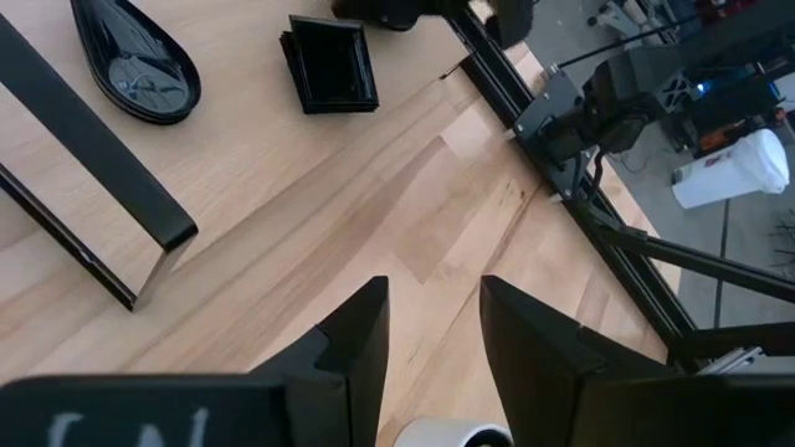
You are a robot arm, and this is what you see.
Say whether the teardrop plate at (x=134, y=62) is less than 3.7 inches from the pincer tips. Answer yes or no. No
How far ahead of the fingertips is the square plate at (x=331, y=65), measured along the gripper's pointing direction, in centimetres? 22.7 centimetres
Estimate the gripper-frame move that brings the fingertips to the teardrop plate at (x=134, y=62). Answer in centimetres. 16.2 centimetres left, 6.6 centimetres up, 14.8 centimetres forward
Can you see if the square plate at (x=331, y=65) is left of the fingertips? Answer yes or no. Yes
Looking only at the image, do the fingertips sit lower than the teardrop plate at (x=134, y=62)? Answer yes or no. Yes
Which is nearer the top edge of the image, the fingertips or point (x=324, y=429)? The fingertips
